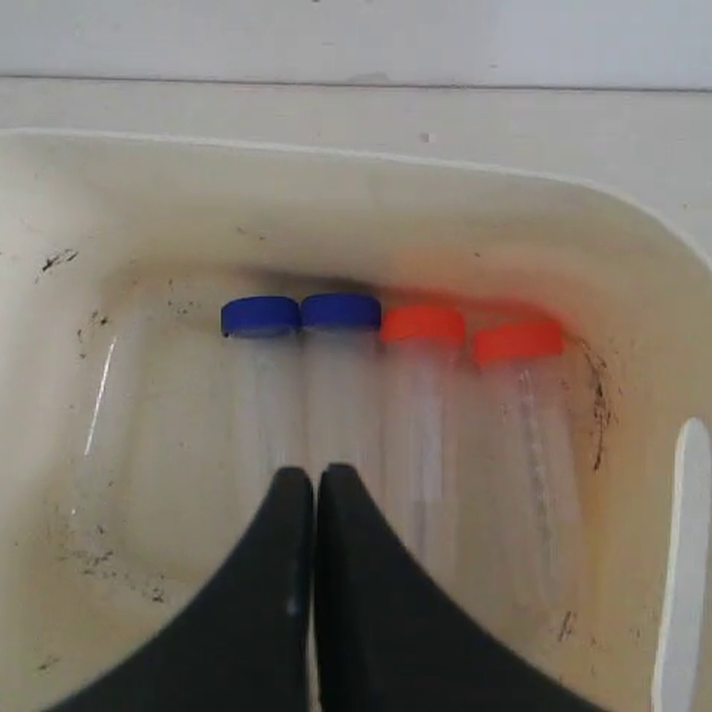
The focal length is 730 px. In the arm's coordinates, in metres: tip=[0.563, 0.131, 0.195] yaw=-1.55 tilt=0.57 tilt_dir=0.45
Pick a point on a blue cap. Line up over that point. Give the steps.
Blue cap: at (267, 315)
Spot straight below the gripper: (433, 475)
Error right in the picture: about -0.067 m
Error up in the picture: about 0.066 m
Picture right, in the arm's axes = (cos(yaw), sin(yaw)) = (cos(-1.55), sin(-1.55)) = (0.021, -1.000)
Picture up, in the arm's axes = (-sin(yaw), cos(yaw)) = (1.000, 0.021)
Move = error right * picture right + error up * picture up = -0.067 * (0.021, -1.000) + 0.066 * (1.000, 0.021) = (0.065, 0.068) m
New position = tip + move = (0.563, 0.131) + (0.065, 0.068) = (0.628, 0.199) m
Length of the move = sqrt(0.065^2 + 0.068^2) = 0.094 m
Already lined up (within 0.02 m)? 0.094 >= 0.02, so no
